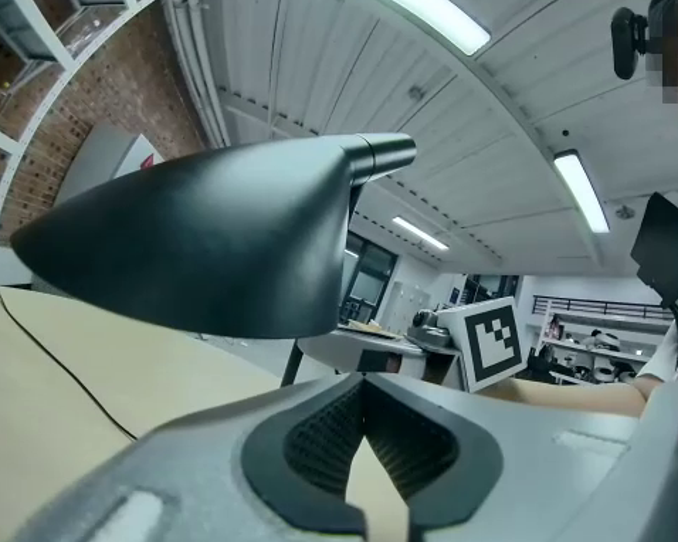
The distance from the camera to the point at [413, 203] is 3.0 meters.
The distance from the camera to the point at [234, 126] is 3.0 meters.
The distance from the camera to the point at [417, 302] is 4.7 meters.
The distance from the camera to the point at [407, 247] is 4.9 meters.
